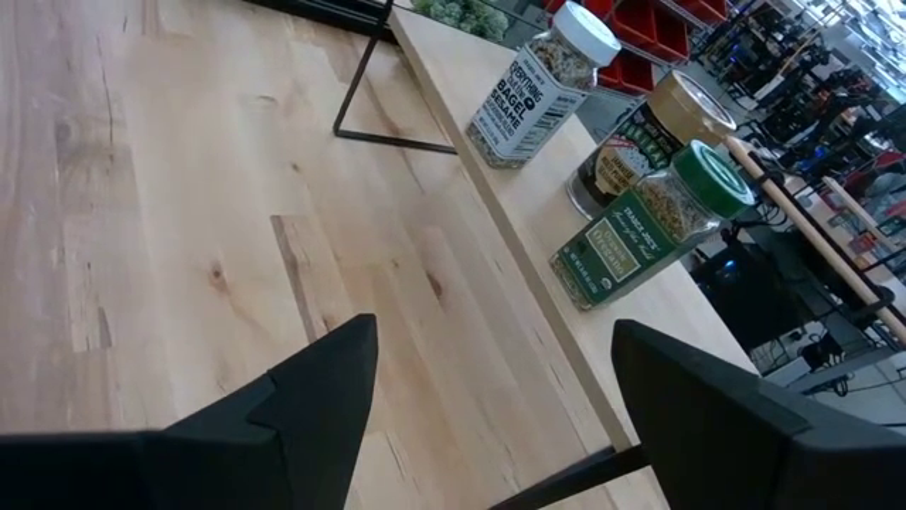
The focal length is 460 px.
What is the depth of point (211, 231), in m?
0.350
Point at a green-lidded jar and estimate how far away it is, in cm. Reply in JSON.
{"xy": [671, 210], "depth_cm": 23.6}
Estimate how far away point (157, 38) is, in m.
0.438
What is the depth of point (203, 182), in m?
0.372
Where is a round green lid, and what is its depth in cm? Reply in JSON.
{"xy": [715, 183], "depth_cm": 22.1}
